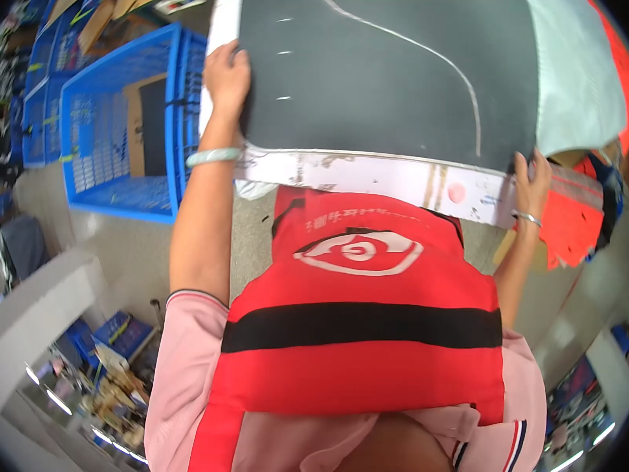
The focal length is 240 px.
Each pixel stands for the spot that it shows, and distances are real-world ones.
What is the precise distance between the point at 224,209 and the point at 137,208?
2.262 ft

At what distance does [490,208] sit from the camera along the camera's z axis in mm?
346

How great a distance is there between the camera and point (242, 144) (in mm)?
361

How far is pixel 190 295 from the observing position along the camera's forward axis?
22.9cm

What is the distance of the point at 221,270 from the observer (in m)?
0.29

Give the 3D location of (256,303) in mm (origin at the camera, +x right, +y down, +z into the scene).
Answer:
(-51, 60, 205)

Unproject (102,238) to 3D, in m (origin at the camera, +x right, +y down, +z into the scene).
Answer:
(-1.682, 0.030, 1.368)

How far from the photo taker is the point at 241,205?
118.1 cm

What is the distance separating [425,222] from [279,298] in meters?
0.23

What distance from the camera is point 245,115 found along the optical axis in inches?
13.33

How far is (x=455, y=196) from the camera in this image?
352mm

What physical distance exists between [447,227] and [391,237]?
0.539 feet

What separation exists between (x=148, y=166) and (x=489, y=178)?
1.41 meters

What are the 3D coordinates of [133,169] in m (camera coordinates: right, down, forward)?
(-1.019, -0.372, 1.043)

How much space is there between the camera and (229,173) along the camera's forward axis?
0.952ft

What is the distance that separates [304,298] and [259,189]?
781mm

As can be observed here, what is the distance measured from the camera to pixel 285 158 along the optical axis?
0.37 metres
